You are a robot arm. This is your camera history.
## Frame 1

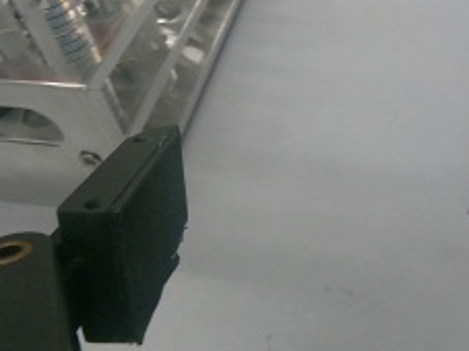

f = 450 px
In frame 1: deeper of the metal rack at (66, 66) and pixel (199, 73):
pixel (199, 73)
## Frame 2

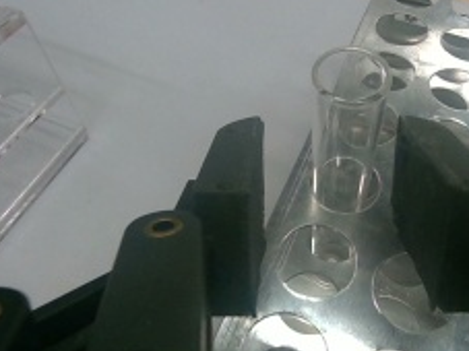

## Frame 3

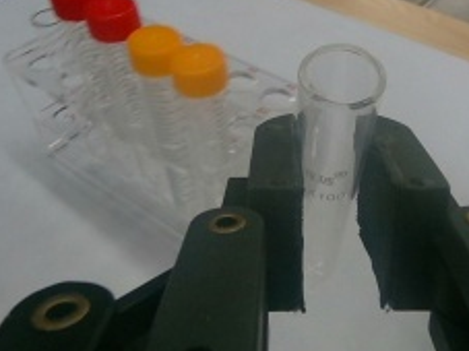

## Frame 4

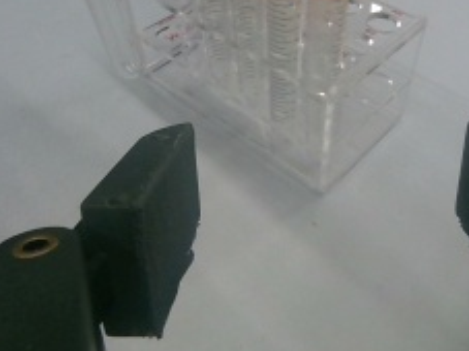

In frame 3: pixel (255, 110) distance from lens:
22.2 cm
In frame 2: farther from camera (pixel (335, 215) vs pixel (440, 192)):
pixel (335, 215)
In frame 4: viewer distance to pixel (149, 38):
29.0 cm
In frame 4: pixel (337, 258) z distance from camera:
21.7 cm
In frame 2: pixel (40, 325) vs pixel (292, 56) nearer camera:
pixel (40, 325)
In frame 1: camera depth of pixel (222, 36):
25.9 cm
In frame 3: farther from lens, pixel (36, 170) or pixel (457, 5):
pixel (457, 5)
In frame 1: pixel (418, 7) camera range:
26.7 cm
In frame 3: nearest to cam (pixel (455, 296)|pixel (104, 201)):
pixel (455, 296)
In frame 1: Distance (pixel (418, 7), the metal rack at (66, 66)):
21.7 cm
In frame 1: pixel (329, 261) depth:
17.3 cm
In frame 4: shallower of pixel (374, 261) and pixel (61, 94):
pixel (374, 261)
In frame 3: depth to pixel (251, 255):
6.5 cm
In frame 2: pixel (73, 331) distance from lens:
6.9 cm
